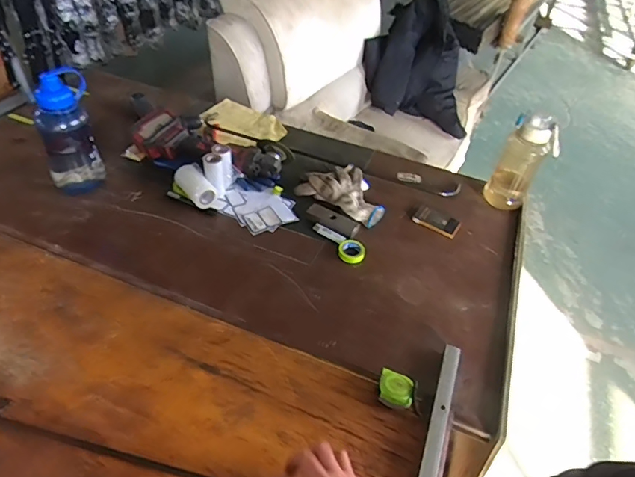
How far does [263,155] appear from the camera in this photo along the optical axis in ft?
3.690

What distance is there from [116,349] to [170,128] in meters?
0.588

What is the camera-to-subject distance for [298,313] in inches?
33.65

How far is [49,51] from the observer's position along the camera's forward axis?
188.8cm

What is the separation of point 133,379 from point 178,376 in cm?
7.2

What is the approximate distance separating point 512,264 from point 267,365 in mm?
613

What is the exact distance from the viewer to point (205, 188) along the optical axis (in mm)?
1006

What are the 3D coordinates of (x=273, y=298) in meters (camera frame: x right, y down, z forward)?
(-0.086, 0.117, 0.874)

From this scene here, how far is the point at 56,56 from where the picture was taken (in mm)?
1917

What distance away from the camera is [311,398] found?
0.737 meters

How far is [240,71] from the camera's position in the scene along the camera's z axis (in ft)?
5.628

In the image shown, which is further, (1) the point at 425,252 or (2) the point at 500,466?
(2) the point at 500,466

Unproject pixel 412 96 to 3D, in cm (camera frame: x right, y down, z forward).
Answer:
(45.9, -68.6, 216.8)

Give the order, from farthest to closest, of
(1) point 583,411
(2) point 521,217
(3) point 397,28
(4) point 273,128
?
(3) point 397,28 → (1) point 583,411 → (4) point 273,128 → (2) point 521,217

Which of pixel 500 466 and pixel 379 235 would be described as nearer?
pixel 379 235

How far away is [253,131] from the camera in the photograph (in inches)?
52.39

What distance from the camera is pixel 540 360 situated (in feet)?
5.534

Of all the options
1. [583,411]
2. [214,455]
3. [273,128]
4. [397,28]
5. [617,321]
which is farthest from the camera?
[397,28]

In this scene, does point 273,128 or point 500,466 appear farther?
point 500,466

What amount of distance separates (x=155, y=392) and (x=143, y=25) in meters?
2.171

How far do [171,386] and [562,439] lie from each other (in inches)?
55.05

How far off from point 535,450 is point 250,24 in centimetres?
185.9

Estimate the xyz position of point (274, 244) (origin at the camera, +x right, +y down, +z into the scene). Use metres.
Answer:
(-0.094, 0.014, 0.986)
